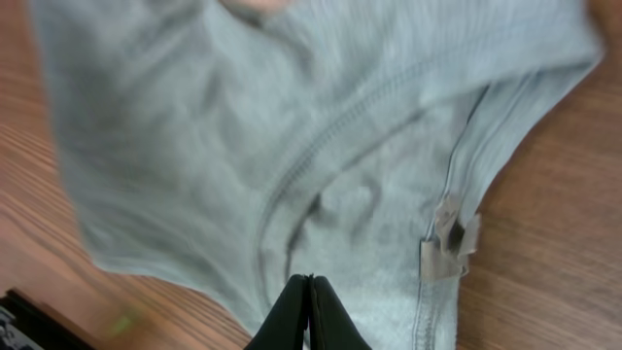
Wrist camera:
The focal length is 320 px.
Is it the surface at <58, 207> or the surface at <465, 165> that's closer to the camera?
The surface at <465, 165> sits closer.
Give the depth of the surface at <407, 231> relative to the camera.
I'd estimate 152 millimetres.
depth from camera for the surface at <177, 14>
I'd estimate 176 millimetres.
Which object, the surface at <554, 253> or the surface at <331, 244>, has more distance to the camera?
I'd go with the surface at <331, 244>.
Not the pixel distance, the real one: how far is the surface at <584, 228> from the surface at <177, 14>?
Approximately 221 millimetres.
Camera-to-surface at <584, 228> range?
Close to 123 millimetres.
